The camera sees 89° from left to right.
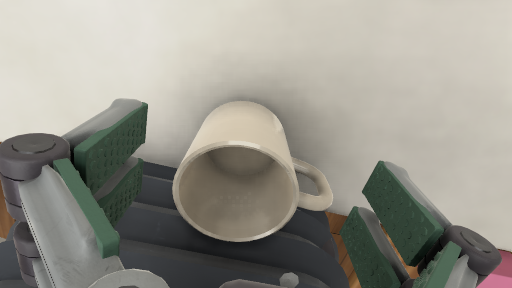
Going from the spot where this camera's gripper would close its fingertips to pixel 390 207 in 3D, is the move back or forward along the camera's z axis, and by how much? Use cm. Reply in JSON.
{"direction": "back", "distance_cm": 2.1}

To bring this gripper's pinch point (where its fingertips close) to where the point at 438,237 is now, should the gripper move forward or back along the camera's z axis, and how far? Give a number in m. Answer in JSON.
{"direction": "back", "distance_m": 0.044}

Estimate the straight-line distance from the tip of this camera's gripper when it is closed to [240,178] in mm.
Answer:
123

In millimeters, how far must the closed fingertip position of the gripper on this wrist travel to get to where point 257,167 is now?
122

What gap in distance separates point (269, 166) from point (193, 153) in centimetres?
11.0

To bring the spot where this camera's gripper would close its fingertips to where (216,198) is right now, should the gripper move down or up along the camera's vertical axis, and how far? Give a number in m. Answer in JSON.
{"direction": "down", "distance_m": 0.030}

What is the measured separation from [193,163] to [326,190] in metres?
0.11

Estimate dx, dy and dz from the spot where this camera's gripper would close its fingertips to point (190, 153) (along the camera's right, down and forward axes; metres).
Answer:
(-0.040, -0.010, 0.027)

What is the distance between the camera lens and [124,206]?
121 mm

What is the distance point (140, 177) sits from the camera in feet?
0.43

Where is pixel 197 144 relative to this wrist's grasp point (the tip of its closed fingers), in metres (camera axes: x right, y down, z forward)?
(-0.037, -0.016, 0.033)

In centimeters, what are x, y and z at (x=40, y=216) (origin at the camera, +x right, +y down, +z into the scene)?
(-4.9, 1.7, 6.0)

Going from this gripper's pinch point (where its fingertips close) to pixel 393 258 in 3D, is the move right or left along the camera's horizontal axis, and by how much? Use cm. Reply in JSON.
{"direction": "right", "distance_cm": 6.0}

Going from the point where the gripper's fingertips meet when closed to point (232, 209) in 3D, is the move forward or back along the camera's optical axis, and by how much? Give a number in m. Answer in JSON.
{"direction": "forward", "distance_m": 0.082}

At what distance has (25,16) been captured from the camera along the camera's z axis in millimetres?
203

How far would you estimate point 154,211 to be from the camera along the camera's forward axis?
202 millimetres

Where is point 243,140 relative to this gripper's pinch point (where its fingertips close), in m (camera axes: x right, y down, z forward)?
(-0.007, -0.018, 0.021)

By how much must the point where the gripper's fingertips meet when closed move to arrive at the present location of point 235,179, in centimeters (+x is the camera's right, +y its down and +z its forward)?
(-2.0, 1.8, 11.8)

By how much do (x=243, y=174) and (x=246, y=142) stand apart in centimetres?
11.0

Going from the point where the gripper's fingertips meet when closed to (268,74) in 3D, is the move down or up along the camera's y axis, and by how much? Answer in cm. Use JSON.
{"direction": "up", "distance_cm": 7.5}
